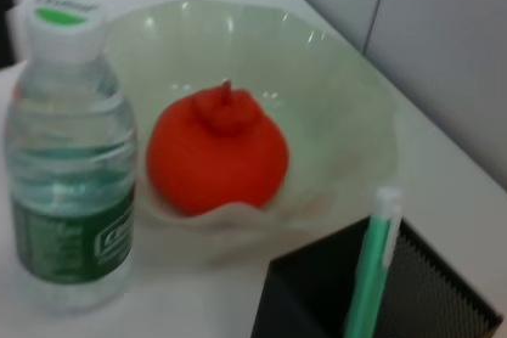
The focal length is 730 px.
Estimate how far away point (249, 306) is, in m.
0.418
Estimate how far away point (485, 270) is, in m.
0.469
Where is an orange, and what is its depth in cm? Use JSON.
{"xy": [217, 156], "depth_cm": 43.6}
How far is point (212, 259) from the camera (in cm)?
43.9
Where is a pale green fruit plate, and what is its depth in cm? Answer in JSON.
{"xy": [359, 112], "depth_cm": 51.1}
